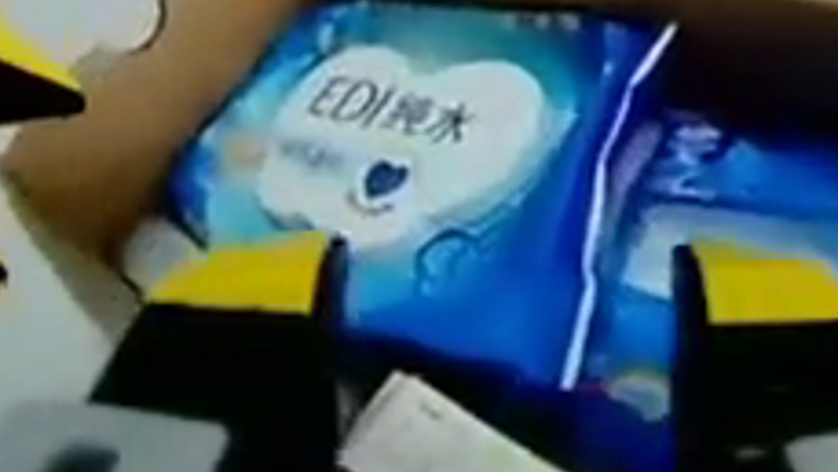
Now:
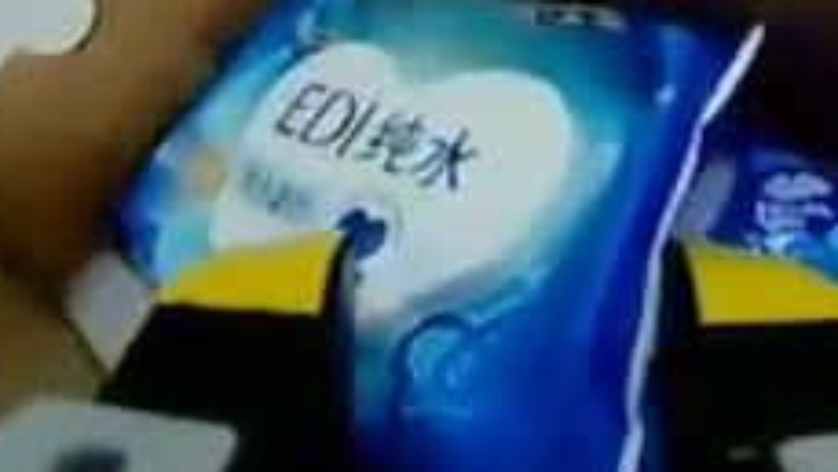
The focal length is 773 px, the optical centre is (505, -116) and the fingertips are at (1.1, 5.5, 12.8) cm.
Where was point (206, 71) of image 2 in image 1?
[242, 73]
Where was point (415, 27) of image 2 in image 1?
[419, 33]
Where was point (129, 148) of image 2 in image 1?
[178, 133]
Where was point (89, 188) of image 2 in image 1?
[144, 165]
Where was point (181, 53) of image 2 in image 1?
[223, 57]
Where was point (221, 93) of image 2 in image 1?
[254, 90]
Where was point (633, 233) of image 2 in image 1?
[583, 165]
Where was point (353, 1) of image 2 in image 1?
[367, 16]
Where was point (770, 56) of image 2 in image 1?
[681, 43]
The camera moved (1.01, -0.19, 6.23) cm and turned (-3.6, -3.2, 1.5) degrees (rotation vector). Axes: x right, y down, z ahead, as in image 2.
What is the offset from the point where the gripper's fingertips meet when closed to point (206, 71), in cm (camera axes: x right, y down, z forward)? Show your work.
In image 1: (242, 73)
Lens distortion: large, but it has little effect on this depth
Without the rotation = (242, 73) rotated by (3.6, 3.2, -1.5) degrees = (297, 26)
Shift in x = 297 - 206 = 91 px
Pixels from centre = 297 - 505 = -208 px
Depth = (focal length * move right - pixels from centre * move ahead) / shift = (773 * 1.01 - (-208) * 6.23) / 91 = (780.73 - (-1295.84)) / 91 = 2076.57 / 91 = 22.8 cm
Right of the camera ≈ -9.6 cm
Down from the camera ≈ 6.0 cm
From the fingertips = (right, down, depth) - fingertips = (-9.6, 6.0, 22.8) - (1.1, 5.5, 12.8) = (-10.7, 0.5, 10.0) cm
Is that point where the fingertips would close? no
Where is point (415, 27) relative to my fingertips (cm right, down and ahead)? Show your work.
In image 1: (419, 33)
Lens distortion: small
Without the rotation = (419, 33) rotated by (3.6, 3.2, -1.5) degrees = (466, -16)
Shift in x = 466 - 415 = 51 px
Pixels from centre = 466 - 505 = -39 px
Depth = (focal length * move right - pixels from centre * move ahead) / shift = (773 * 1.01 - (-39) * 6.23) / 51 = (780.73 - (-242.97)) / 51 = 1023.7 / 51 = 20.1 cm
Right of the camera = (x - centre x) * depth / focal length = (415 - 505) * 20.1 / 773 = -2.3 cm
Down from the camera = (y - centre y) * depth / focal length = (27 - (-116)) * 20.1 / 773 = 3.7 cm
From the fingertips = (right, down, depth) - fingertips = (-2.3, 3.7, 20.1) - (1.1, 5.5, 12.8) = (-3.4, -1.8, 7.3) cm
Is that point where the fingertips would close? no
